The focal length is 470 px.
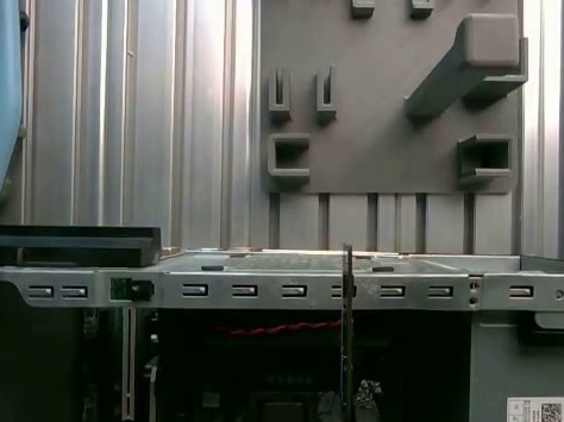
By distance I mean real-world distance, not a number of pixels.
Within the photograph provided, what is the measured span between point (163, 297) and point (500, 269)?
0.266m

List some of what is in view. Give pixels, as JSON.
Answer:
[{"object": "ram", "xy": [348, 315]}]

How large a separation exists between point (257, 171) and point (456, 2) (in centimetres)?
21.0

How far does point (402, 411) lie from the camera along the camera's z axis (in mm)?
359

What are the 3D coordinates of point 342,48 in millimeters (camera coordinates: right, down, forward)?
(48, -130, 377)

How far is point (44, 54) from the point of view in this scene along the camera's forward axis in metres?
0.393

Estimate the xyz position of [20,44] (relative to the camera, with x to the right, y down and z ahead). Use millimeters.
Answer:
(-194, -124, 367)

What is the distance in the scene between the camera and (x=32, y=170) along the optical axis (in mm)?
389

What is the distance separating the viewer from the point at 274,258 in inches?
12.17

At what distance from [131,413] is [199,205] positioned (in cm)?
16.5

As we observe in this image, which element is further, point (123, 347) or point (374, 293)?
point (123, 347)

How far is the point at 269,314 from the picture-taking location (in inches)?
8.72

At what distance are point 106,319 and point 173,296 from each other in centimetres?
18.4

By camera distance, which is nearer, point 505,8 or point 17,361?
point 17,361

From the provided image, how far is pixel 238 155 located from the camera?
0.383 m

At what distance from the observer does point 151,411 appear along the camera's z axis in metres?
0.297

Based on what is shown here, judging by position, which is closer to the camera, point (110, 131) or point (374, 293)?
point (374, 293)

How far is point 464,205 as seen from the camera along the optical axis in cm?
37.2
